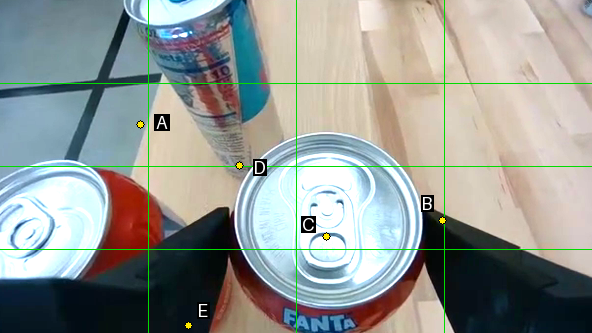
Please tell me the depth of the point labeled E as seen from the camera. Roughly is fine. Roughly 7 centimeters from the viewpoint.
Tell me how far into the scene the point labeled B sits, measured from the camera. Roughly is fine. Around 9 centimeters.
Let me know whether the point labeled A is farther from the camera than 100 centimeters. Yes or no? yes
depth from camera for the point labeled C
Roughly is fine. Roughly 9 centimeters.
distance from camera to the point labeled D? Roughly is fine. It's about 22 centimeters away.
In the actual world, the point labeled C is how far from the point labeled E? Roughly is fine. 4 centimeters or so.
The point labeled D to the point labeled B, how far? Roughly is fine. About 16 centimeters apart.
